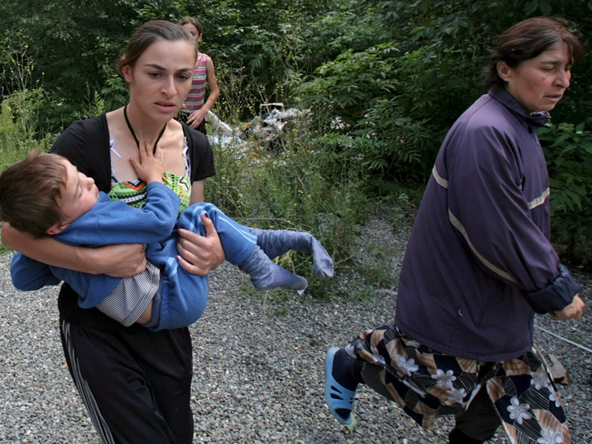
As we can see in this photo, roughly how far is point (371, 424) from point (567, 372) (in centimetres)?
136

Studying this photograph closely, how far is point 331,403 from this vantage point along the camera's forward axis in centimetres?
254

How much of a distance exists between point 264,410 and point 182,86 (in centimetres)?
184

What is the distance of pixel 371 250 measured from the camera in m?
4.58

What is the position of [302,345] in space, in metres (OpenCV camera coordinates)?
(0.04, 0.80, 3.44)

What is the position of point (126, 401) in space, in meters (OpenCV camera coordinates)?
(-0.52, 0.56, 1.65)

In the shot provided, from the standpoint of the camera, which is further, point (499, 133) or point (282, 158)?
point (282, 158)

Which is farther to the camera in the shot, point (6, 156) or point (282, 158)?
point (6, 156)

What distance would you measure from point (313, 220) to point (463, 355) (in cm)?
230

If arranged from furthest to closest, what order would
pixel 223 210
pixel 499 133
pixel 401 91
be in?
pixel 401 91
pixel 223 210
pixel 499 133

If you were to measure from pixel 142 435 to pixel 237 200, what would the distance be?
3356 mm

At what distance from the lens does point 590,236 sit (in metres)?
4.38

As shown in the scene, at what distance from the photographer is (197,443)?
2620mm

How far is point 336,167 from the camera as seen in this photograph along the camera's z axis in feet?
16.7

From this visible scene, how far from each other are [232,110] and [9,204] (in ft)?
13.0

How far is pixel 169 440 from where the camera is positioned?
178cm

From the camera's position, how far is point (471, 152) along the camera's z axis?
1.83m

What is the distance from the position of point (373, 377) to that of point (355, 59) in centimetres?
499

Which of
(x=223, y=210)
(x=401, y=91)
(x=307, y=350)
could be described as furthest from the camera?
(x=401, y=91)

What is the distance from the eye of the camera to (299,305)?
389cm

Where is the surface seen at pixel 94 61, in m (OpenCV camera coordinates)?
(-3.61, -2.87, 9.53)

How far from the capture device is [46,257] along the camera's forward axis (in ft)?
5.09

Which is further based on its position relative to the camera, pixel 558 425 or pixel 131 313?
pixel 558 425
